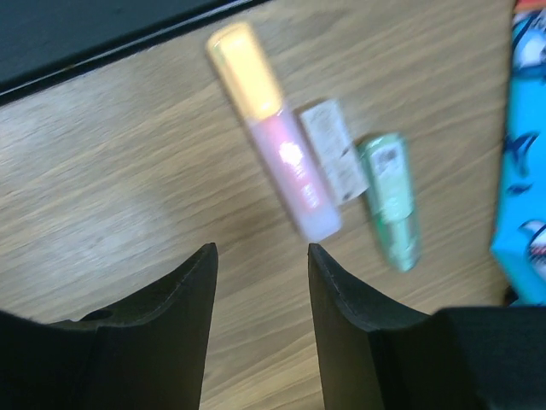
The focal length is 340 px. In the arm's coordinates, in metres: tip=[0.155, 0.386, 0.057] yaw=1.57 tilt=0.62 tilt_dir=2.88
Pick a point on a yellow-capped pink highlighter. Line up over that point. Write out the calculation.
Yellow-capped pink highlighter: pixel (273, 145)
Where the gripper would land: (250, 220)
Offset right in the image ≈ 0.011 m
Offset up in the image ≈ 0.044 m
Image right, in the arm's axes = (cos(yaw), sin(yaw)) = (cos(1.57), sin(1.57)) = (0.001, 1.000)
Image up, in the arm's axes = (-sin(yaw), cos(yaw)) = (-1.000, 0.001)
Move = offset right × image right + offset up × image up = 0.011 × (0.001, 1.000) + 0.044 × (-1.000, 0.001) = (-0.044, 0.011) m
Goal = tip + move = (0.155, 0.386) + (-0.044, 0.011) = (0.111, 0.397) m
Distance to move = √((-0.044)² + 0.011²) = 0.045 m
Already lined up (within 0.02 m)? 0.045 ≥ 0.02, so no
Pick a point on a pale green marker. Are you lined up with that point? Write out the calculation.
Pale green marker: pixel (392, 201)
Where the gripper would land: (250, 220)
Offset right in the image ≈ 0.079 m
Offset up in the image ≈ 0.011 m
Image right, in the arm's axes = (cos(yaw), sin(yaw)) = (cos(1.57), sin(1.57)) = (0.001, 1.000)
Image up, in the arm's axes = (-sin(yaw), cos(yaw)) = (-1.000, 0.001)
Move = offset right × image right + offset up × image up = 0.079 × (0.001, 1.000) + 0.011 × (-1.000, 0.001) = (-0.011, 0.079) m
Goal = tip + move = (0.155, 0.386) + (-0.011, 0.079) = (0.144, 0.465) m
Distance to move = √((-0.011)² + 0.079²) = 0.080 m
Lined up (within 0.02 m)? 0.080 ≥ 0.02, so no
